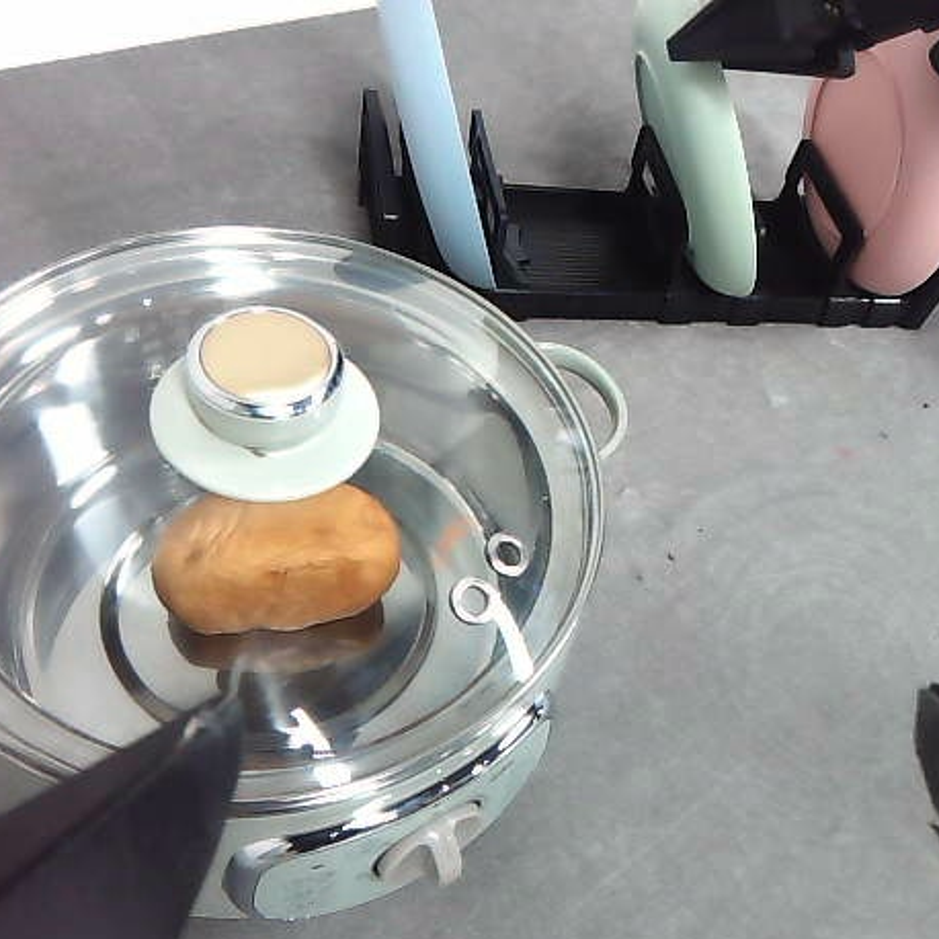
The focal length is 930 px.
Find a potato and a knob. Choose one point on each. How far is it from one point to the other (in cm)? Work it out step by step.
Potato: pixel (308, 562), depth ≈ 36.8 cm
Knob: pixel (431, 849), depth ≈ 31.2 cm
Difference in the image plane ≈ 10.9 cm
Depth difference = 36.8 − 31.2 = 5.6 cm
Distance = √(difference in the image plane² + depth difference²) = √(10.9² + 5.6²) = 12.3 cm
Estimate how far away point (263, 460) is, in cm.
30.1
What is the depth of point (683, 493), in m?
0.561
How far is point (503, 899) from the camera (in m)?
0.401
